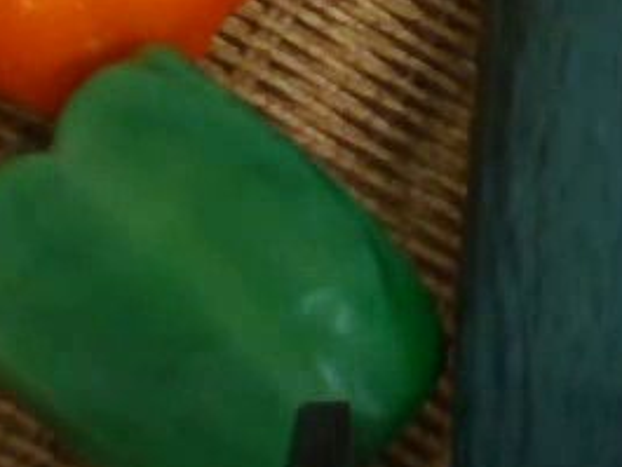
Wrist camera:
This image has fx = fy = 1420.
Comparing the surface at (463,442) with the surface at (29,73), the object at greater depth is the surface at (29,73).
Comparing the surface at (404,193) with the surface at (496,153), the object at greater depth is the surface at (404,193).
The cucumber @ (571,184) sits 22.9 cm from the camera.
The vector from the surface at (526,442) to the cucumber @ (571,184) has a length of 4.5 cm.
